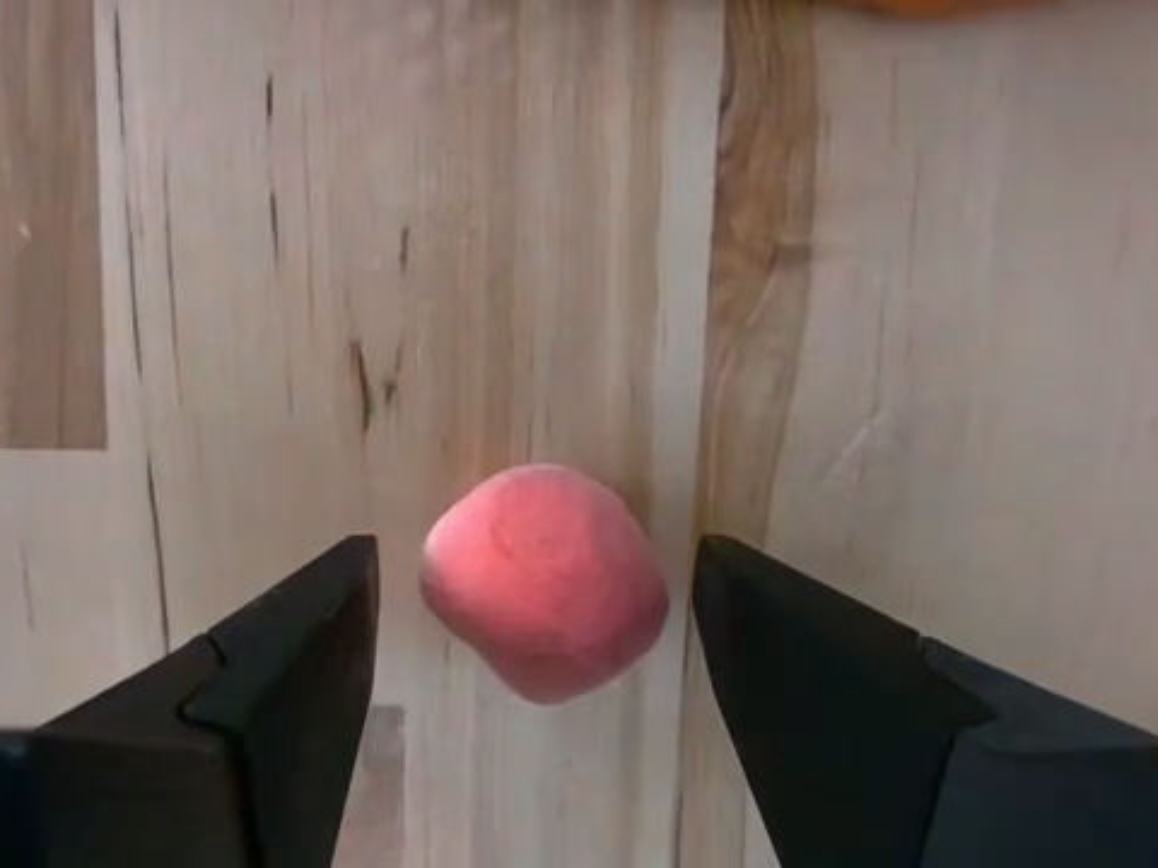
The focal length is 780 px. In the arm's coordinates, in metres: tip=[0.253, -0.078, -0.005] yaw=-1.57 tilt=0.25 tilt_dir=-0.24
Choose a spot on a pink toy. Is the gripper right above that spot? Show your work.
Pink toy: at (544, 582)
Spot straight below the gripper: (552, 576)
Offset right in the picture ≈ -0.002 m
Offset up in the picture ≈ 0.002 m
Picture right, in the arm's axes = (cos(yaw), sin(yaw)) = (cos(-1.57), sin(-1.57)) = (0.001, -1.000)
Picture up, in the arm's axes = (-sin(yaw), cos(yaw)) = (1.000, 0.001)
Move = offset right × picture right + offset up × picture up = -0.002 × (0.001, -1.000) + 0.002 × (1.000, 0.001) = (0.002, 0.002) m
Target = tip + move = (0.253, -0.078) + (0.002, 0.002) = (0.255, -0.076) m
Distance to move = √(0.002² + 0.002²) = 0.003 m
Lined up (within 0.02 m)? 0.003 < 0.02, so yes
